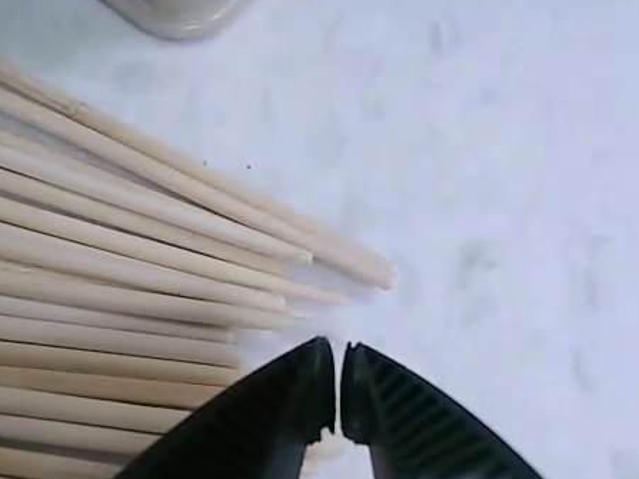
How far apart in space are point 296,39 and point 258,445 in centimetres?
15.6

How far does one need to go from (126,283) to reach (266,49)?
0.090m

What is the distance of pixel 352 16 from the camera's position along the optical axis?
0.231m

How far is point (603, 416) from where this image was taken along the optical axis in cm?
19.3

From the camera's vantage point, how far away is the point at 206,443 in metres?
0.104

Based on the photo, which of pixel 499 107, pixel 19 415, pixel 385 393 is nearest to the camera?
pixel 385 393

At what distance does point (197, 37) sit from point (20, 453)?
131 millimetres

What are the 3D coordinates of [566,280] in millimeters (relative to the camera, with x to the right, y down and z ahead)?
(83, 14, 209)

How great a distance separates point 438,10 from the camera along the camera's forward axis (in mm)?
241

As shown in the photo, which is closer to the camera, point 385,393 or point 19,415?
point 385,393

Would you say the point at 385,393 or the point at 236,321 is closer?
the point at 385,393

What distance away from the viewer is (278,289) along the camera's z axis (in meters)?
0.186

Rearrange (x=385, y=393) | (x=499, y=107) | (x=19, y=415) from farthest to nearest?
(x=499, y=107) > (x=19, y=415) > (x=385, y=393)

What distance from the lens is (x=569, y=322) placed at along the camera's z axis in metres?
0.203

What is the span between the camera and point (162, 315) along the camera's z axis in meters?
0.178

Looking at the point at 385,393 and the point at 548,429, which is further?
the point at 548,429

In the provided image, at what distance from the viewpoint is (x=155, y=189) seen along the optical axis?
0.190m

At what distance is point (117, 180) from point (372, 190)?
75 mm

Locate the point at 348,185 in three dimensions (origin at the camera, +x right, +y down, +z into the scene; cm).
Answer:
(0.9, -1.7, 20.4)

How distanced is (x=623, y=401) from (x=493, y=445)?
12.2cm

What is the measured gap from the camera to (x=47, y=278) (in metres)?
0.175

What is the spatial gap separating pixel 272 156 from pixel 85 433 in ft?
0.307

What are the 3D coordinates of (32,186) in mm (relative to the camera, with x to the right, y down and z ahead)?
(-77, -14, 182)
